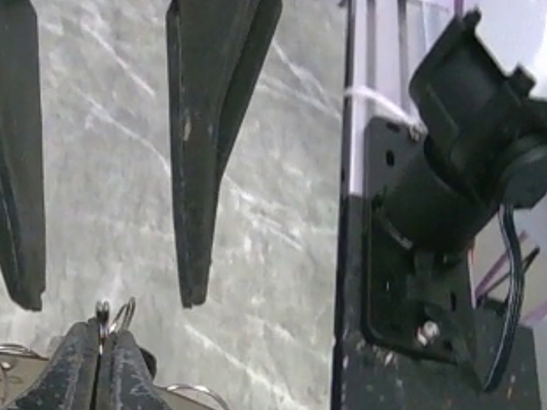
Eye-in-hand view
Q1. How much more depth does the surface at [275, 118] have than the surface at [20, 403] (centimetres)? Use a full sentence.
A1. The depth gap between the surface at [20, 403] and the farther surface at [275, 118] is 46.3 cm.

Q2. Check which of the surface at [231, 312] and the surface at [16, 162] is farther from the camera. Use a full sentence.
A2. In this photo, of the surface at [231, 312] and the surface at [16, 162], the more distant one is the surface at [231, 312].

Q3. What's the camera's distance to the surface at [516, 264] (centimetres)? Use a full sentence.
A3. In camera coordinates, the surface at [516, 264] has a depth of 46.0 cm.

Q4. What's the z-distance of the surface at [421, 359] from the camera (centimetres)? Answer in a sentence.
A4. The distance between the camera and the surface at [421, 359] comes out to 45.7 cm.

